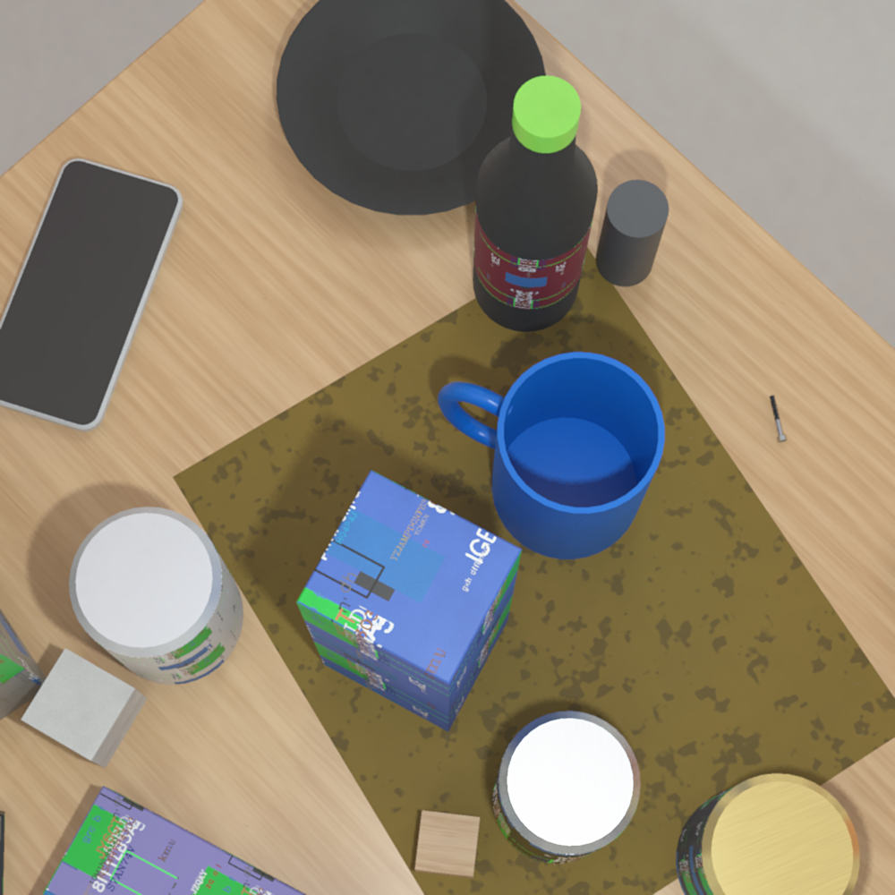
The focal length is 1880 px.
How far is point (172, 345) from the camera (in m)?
1.051
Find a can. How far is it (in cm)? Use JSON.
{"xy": [566, 787], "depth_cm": 86.9}
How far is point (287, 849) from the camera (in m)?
0.981
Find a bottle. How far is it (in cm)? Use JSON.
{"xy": [534, 211], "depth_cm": 90.0}
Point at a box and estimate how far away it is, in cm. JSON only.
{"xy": [410, 600], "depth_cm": 81.7}
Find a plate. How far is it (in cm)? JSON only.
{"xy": [403, 97], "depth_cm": 108.5}
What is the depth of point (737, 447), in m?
1.036
